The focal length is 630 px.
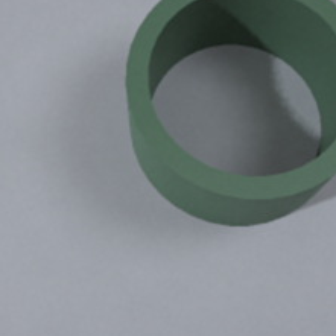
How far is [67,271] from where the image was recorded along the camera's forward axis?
0.256 meters

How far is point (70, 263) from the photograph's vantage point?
10.10 inches

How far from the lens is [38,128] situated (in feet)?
0.894

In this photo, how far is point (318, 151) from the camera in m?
0.270

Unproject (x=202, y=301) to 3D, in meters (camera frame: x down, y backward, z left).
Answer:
(0.053, -0.254, -0.014)

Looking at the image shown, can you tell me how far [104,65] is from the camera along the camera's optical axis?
0.282m

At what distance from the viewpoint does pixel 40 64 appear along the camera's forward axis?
11.06 inches

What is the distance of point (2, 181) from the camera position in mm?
265

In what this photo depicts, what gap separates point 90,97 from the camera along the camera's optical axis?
277 mm

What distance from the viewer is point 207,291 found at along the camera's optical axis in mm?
255
